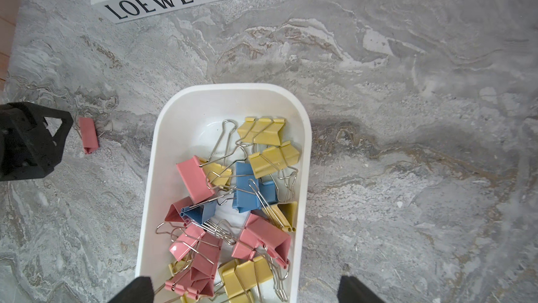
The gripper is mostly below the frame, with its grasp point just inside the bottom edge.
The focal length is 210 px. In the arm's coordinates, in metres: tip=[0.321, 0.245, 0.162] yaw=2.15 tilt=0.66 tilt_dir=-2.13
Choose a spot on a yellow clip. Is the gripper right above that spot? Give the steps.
Yellow clip: pixel (262, 131)
Spot straight below the gripper: (280, 244)
Offset right in the image: about -0.023 m
Offset up in the image: about 0.107 m
Image right, in the arm's axes = (cos(yaw), sin(yaw)) = (cos(2.15), sin(2.15)) = (-0.547, 0.837)
Image up, in the arm's axes = (-sin(yaw), cos(yaw)) = (-0.837, -0.547)
Move = offset right * image right + offset up * image up = -0.023 * (-0.547, 0.837) + 0.107 * (-0.837, -0.547) = (-0.077, -0.078) m
New position = tip + move = (0.321, 0.245) + (-0.077, -0.078) = (0.244, 0.167) m
Distance to move = sqrt((-0.077)^2 + (-0.078)^2) = 0.110 m
Lined up (within 0.02 m)? 0.110 >= 0.02, so no
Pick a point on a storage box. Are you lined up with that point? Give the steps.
Storage box: pixel (125, 5)
Spot straight below the gripper: (280, 244)
Offset right in the image: about -0.232 m
Offset up in the image: about 0.305 m
Image right, in the arm's axes = (cos(yaw), sin(yaw)) = (cos(2.15), sin(2.15)) = (-0.547, 0.837)
Image up, in the arm's axes = (-sin(yaw), cos(yaw)) = (-0.837, -0.547)
Move = offset right * image right + offset up * image up = -0.232 * (-0.547, 0.837) + 0.305 * (-0.837, -0.547) = (-0.128, -0.361) m
New position = tip + move = (0.321, 0.245) + (-0.128, -0.361) = (0.193, -0.116) m
Distance to move = sqrt((-0.128)^2 + (-0.361)^2) = 0.383 m
Lined up (within 0.02 m)? 0.383 >= 0.02, so no
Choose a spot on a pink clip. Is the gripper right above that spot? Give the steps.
Pink clip: pixel (90, 145)
Spot straight below the gripper: (280, 244)
Offset right in the image: about -0.306 m
Offset up in the image: about 0.114 m
Image right, in the arm's axes = (cos(yaw), sin(yaw)) = (cos(2.15), sin(2.15)) = (-0.547, 0.837)
Image up, in the arm's axes = (-sin(yaw), cos(yaw)) = (-0.837, -0.547)
Move = offset right * image right + offset up * image up = -0.306 * (-0.547, 0.837) + 0.114 * (-0.837, -0.547) = (0.072, -0.318) m
New position = tip + move = (0.321, 0.245) + (0.072, -0.318) = (0.393, -0.073) m
Distance to move = sqrt(0.072^2 + (-0.318)^2) = 0.326 m
Lined up (within 0.02 m)? 0.326 >= 0.02, so no
